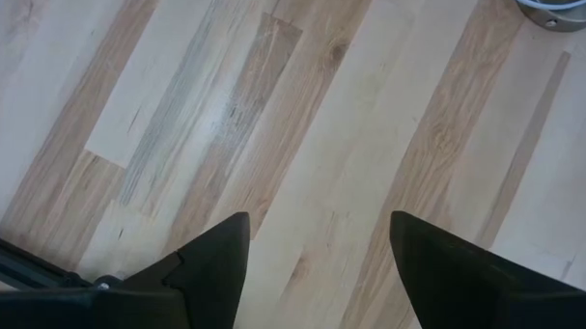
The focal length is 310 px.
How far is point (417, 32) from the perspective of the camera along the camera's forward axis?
28.8 cm

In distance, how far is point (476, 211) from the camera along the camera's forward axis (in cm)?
27.9

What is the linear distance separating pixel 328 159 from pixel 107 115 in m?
0.205

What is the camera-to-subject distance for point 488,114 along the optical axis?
28.3cm

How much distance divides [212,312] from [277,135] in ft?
0.726

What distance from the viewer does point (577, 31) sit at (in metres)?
0.285

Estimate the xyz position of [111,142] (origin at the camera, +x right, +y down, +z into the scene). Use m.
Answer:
(-0.165, -0.020, 0.284)

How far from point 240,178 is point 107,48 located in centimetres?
17.2

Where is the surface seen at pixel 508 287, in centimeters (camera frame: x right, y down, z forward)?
(4.0, 2.3, 5.7)

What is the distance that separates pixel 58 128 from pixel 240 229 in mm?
283

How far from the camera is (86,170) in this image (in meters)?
0.283

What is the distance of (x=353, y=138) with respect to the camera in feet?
0.929

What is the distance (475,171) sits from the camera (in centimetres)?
28.0

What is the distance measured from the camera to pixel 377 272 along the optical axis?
0.910 feet

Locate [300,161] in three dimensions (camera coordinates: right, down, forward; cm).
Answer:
(0.7, -0.3, 28.3)

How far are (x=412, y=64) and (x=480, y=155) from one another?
4.08 inches

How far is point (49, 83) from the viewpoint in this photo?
0.941 ft

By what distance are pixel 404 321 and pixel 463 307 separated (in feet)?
0.798
